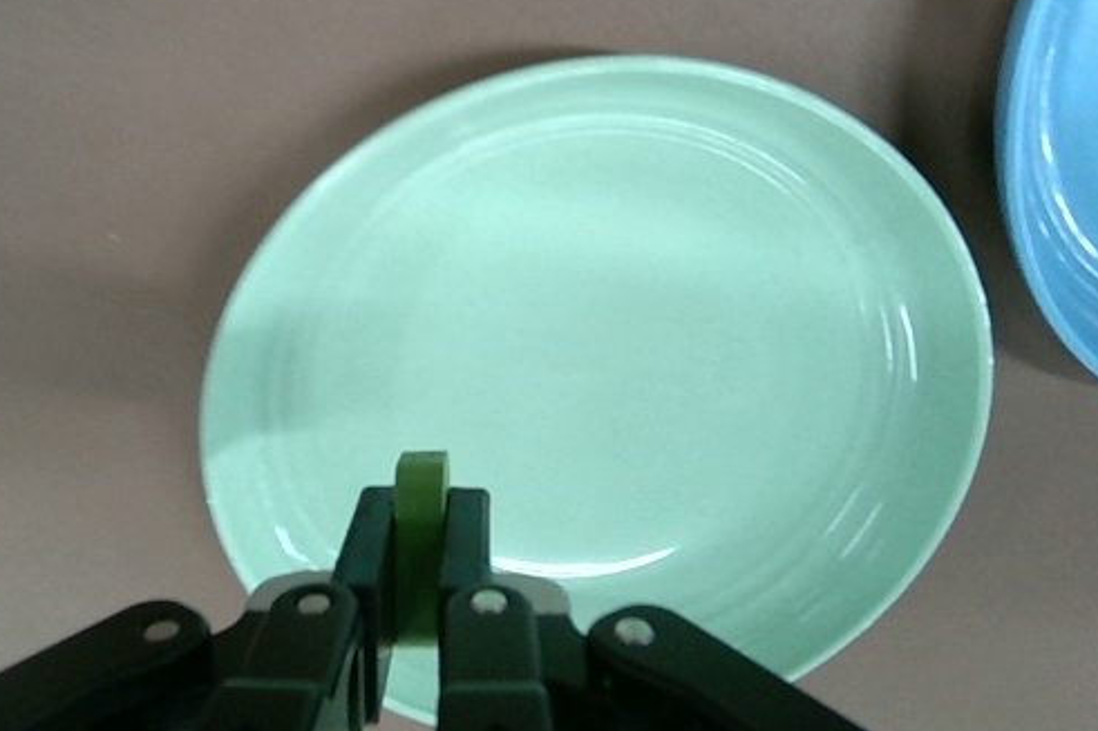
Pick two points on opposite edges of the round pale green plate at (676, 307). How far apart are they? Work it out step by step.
Real size ≈ 18.8 cm
Edges: (240, 283), (988, 410)
Size in the image = √((988 - 240)² + (410 - 283)²) = 759 px
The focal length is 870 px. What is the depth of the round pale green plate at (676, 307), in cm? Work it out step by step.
Depth = focal length × real size / size in the image = 870 × 18.8 / 759 = 21.5 cm
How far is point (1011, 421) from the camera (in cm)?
25.5
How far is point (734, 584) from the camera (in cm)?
25.9
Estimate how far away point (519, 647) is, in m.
0.107
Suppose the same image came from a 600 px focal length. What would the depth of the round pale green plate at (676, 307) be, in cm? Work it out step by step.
Depth = focal length × real size / size in the image = 600 × 18.8 / 759 = 14.9 cm
